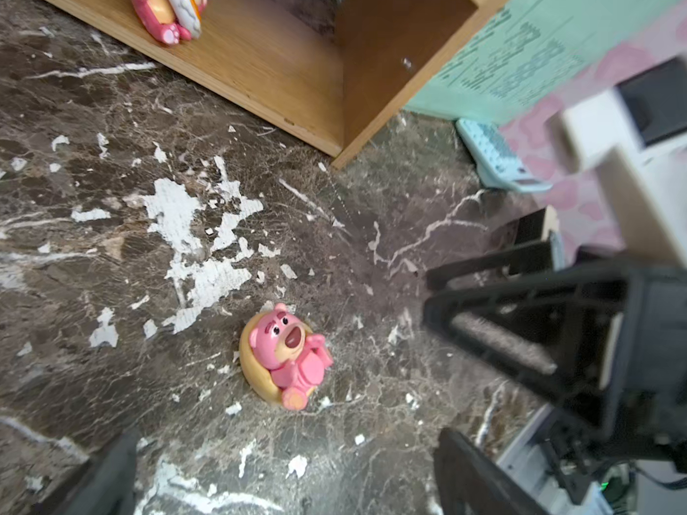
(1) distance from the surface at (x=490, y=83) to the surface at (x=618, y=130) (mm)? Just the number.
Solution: 376
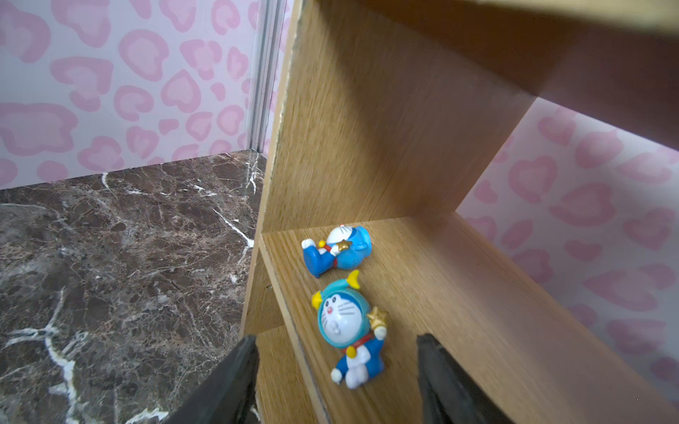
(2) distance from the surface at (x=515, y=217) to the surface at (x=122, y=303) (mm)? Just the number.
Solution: 549
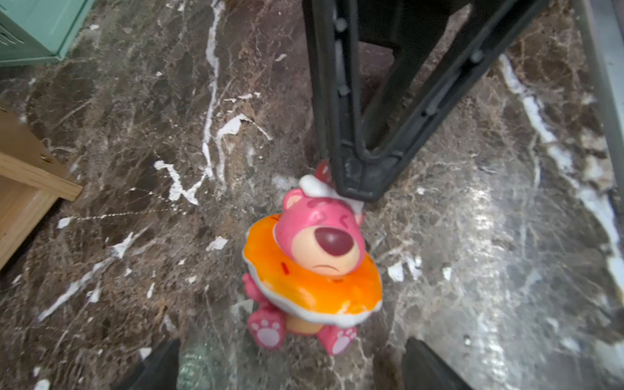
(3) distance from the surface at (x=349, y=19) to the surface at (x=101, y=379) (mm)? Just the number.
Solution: 190
